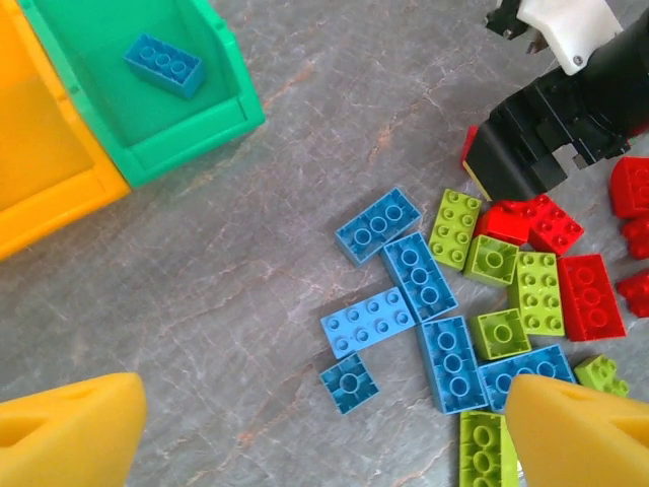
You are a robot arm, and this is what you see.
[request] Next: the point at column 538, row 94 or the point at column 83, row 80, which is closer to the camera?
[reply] The point at column 538, row 94.
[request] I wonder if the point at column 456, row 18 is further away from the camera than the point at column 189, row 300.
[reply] Yes.
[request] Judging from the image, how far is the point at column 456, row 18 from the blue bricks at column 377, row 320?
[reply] Roughly 317mm.
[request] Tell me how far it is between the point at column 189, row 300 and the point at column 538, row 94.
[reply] Roughly 282mm.
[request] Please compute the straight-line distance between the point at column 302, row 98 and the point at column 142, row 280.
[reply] Roughly 213mm.
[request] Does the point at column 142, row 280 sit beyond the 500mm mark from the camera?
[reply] No.
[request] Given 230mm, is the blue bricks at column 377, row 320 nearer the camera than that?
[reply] No.
